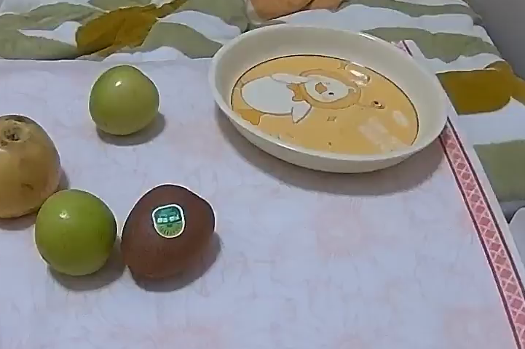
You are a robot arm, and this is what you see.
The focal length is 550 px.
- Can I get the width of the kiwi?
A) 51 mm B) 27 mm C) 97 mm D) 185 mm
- A
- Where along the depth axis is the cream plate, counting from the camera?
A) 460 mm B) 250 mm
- A
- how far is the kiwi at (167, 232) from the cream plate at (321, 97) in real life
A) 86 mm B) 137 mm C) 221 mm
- C
